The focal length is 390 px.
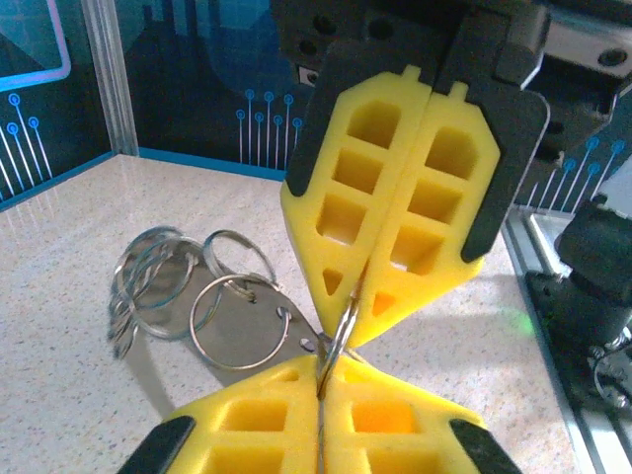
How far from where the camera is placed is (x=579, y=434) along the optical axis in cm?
31.4

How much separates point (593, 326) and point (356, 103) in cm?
40.8

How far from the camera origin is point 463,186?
0.283 ft

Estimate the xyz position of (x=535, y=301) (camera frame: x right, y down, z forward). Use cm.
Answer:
(25.9, 7.7, 44.9)

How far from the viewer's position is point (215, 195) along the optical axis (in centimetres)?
62.5

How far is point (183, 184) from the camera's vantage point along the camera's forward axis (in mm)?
648

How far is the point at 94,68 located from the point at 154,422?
0.665 metres

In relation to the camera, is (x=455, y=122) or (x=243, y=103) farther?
(x=243, y=103)

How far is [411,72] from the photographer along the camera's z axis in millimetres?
86

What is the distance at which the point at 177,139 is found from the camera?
0.773 m

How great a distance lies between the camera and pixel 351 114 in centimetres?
8.8

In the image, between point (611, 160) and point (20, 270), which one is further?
point (611, 160)

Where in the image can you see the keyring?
[341,323]

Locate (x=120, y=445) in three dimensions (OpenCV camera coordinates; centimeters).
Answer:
(-14.3, 15.4, 27.9)

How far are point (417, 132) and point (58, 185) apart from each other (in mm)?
687

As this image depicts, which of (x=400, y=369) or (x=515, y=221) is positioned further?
(x=515, y=221)

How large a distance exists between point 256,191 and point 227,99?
0.196m

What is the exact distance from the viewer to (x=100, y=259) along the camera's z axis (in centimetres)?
46.1
